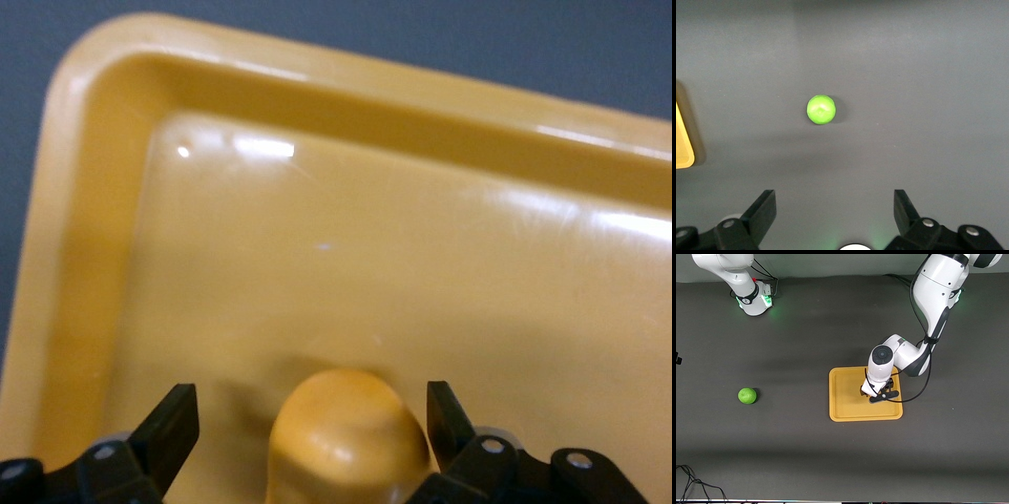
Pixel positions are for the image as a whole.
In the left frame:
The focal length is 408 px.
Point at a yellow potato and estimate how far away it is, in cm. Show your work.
Position in the image: (346, 437)
Edge pixels: (269, 436), (424, 436)
Size in pixels = 424 - 269 = 155 px
Real size ≈ 5.4 cm
Distance from the camera = focal length × real size / size in pixels = 408 × 5.4 / 155 = 14.2 cm
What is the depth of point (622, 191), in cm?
16.1
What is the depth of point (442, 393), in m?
0.137
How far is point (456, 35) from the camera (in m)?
0.167
